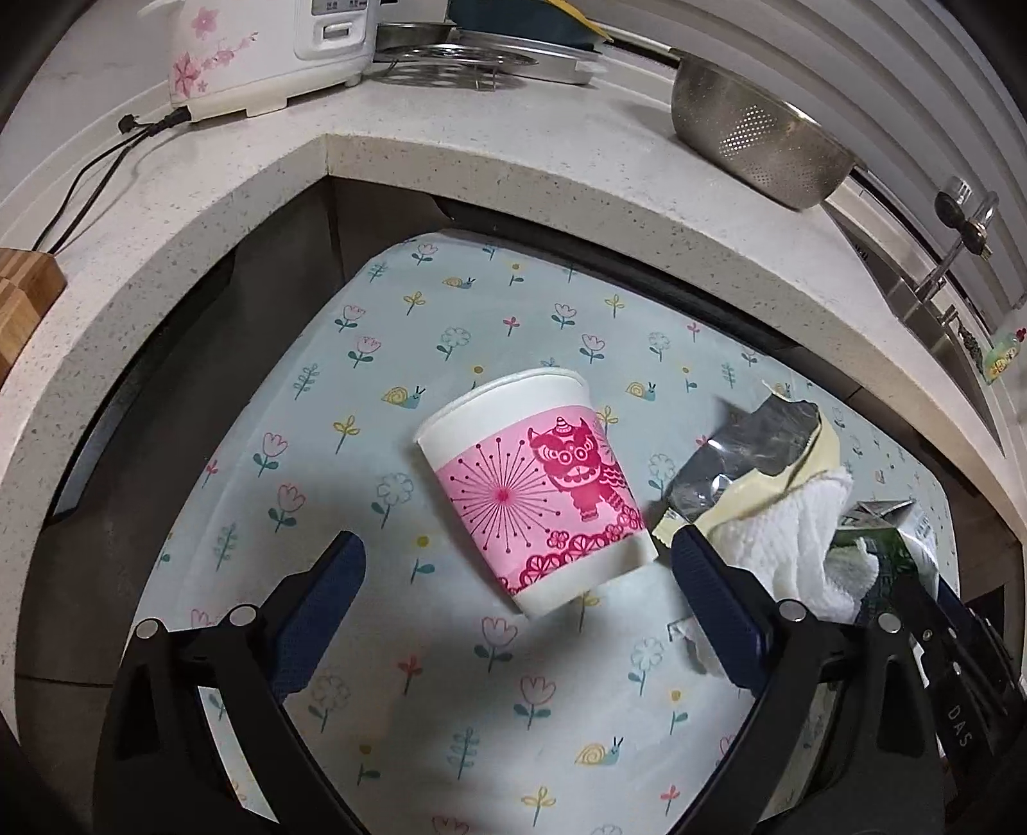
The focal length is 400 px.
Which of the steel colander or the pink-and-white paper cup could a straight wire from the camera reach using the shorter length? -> the pink-and-white paper cup
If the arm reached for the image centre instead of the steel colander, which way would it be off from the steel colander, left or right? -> left
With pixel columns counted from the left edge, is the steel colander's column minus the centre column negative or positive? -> positive
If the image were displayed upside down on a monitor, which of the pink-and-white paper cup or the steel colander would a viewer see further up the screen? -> the pink-and-white paper cup
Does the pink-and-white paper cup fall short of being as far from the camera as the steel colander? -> yes
